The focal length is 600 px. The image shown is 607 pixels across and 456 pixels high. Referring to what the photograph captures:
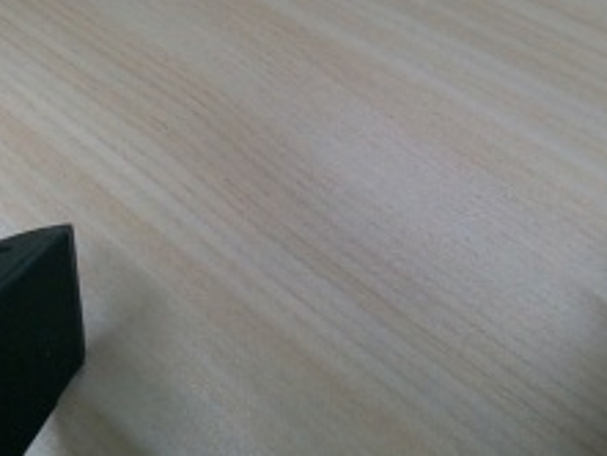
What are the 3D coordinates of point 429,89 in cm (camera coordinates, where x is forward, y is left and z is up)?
(12.3, -2.6, 2.9)

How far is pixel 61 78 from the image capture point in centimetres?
12.5

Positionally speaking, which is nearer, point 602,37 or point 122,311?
point 122,311

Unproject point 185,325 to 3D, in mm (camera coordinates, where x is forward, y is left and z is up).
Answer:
(104, 20, -17)

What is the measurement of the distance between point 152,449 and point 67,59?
0.082 metres

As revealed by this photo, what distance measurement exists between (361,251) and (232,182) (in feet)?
0.092

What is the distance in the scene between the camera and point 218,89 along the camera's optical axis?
12.4 centimetres

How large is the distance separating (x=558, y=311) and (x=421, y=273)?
0.024 m

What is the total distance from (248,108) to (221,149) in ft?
0.036

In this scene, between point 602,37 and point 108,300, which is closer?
point 108,300

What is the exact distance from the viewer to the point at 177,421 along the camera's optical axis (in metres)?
0.097

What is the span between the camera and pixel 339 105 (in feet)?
0.400

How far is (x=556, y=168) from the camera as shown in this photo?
0.380 ft

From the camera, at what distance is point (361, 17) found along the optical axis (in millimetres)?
131

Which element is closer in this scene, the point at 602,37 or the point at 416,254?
the point at 416,254

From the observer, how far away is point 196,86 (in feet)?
0.406

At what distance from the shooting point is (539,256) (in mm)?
108

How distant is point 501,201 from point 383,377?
0.133 ft

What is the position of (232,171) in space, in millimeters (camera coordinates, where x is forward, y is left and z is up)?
(116, 14, 11)

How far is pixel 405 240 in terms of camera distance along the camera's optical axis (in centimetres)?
11.0

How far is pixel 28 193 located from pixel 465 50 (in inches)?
3.71
